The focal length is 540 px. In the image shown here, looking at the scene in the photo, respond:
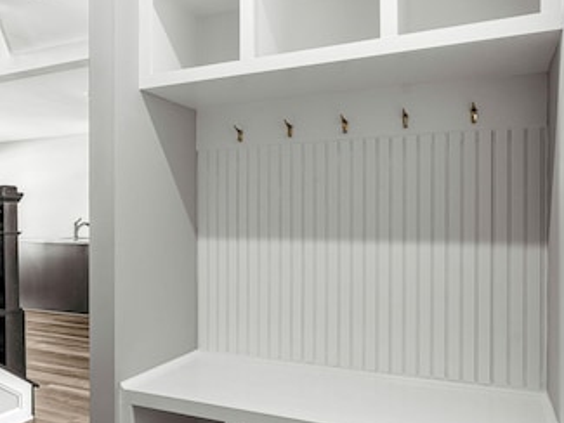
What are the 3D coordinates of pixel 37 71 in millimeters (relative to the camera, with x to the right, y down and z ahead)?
(-1872, -1063, 4049)

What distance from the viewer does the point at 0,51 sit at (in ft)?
13.5

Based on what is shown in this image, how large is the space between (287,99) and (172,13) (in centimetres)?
57

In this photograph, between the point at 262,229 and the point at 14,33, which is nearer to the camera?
the point at 262,229

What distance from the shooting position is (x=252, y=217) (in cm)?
229

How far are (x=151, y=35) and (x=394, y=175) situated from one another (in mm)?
1047

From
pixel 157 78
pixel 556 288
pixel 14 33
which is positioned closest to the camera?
pixel 556 288

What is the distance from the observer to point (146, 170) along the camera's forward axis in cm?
205

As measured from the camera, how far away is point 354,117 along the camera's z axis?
2.10 meters

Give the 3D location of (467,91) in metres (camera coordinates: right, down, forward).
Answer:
(0.64, -0.42, 1.94)

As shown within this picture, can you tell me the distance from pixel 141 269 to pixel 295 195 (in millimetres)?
682

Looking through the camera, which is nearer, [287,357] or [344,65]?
[344,65]

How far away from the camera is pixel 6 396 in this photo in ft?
8.89

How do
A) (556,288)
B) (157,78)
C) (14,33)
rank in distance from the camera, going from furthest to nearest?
(14,33), (157,78), (556,288)

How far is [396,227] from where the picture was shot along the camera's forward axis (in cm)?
204

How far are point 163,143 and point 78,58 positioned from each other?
2.05 metres

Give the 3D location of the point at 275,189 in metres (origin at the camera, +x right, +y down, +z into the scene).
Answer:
(-0.03, -0.09, 2.25)

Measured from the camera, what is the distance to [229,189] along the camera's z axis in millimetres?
2325

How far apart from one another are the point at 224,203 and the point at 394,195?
2.39 ft

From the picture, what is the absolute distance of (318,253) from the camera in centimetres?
217

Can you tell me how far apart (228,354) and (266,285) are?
1.17ft

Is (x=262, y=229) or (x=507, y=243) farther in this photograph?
(x=262, y=229)

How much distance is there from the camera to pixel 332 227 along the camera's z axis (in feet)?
7.05
